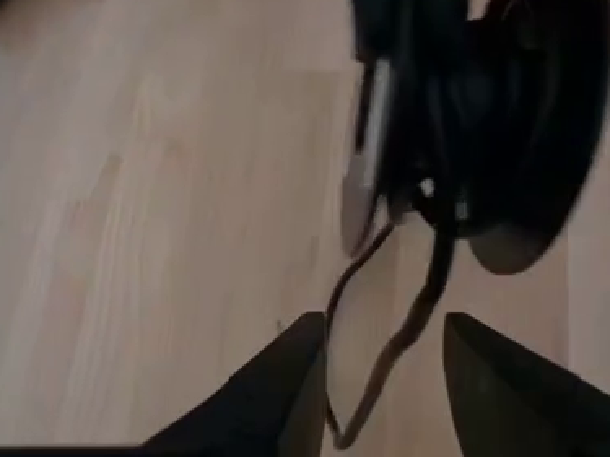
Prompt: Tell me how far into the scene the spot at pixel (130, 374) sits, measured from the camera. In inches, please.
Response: 11 inches

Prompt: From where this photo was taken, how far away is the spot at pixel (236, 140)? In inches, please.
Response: 13 inches

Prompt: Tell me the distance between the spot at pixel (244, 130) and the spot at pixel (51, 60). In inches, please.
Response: 6 inches

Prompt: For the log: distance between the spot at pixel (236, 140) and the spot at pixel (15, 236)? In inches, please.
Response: 6 inches

